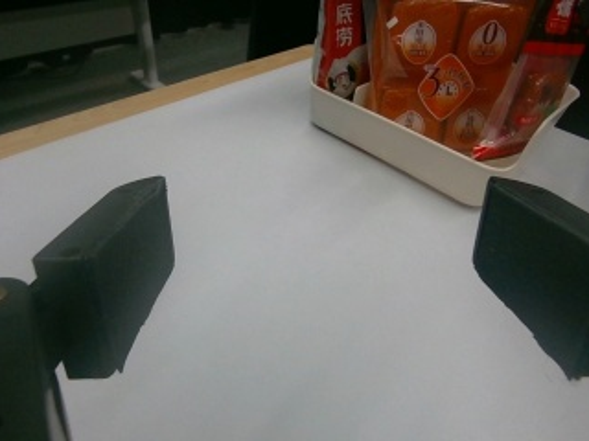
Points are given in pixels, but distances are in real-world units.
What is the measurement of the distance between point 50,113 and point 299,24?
1.045 metres

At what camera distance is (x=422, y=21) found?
352mm

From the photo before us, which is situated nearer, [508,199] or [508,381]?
[508,199]

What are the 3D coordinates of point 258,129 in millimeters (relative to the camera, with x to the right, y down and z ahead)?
(-39, -100, 438)

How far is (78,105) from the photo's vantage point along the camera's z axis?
65.55 inches

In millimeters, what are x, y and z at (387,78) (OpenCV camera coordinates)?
(86, -132, 369)

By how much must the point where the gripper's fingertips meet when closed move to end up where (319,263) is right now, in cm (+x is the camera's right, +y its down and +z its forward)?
(1.3, 3.7, 19.6)

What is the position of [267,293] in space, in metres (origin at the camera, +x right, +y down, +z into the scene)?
(-0.018, 0.051, 0.278)

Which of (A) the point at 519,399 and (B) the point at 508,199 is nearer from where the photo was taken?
(B) the point at 508,199

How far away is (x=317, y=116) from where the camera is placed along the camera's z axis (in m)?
0.433

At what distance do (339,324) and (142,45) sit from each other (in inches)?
68.90

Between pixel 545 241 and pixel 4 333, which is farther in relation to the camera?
pixel 545 241

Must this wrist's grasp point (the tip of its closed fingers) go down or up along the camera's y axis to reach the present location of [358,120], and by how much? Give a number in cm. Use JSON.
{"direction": "up", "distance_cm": 9.5}

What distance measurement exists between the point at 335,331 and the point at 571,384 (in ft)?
0.500

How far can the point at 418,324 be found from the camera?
271 millimetres

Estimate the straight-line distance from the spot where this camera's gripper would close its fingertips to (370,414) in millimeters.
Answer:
167

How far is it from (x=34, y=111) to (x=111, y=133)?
1518 mm

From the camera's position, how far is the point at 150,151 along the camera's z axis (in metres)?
0.387

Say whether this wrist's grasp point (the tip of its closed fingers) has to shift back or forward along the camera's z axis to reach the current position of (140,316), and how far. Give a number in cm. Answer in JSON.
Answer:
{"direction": "back", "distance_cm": 2.2}

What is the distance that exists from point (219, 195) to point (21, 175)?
17.0cm

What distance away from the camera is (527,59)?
1.049 feet

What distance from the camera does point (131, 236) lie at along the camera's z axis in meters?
0.081

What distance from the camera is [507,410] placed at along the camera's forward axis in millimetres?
233

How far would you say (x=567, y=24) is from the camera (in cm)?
30.3

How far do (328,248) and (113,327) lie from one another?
9.81 inches

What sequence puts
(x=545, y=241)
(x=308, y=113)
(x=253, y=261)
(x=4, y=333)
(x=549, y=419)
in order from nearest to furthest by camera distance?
(x=4, y=333)
(x=545, y=241)
(x=549, y=419)
(x=253, y=261)
(x=308, y=113)

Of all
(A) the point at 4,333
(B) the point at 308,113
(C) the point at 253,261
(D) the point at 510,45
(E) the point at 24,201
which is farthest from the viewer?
(B) the point at 308,113
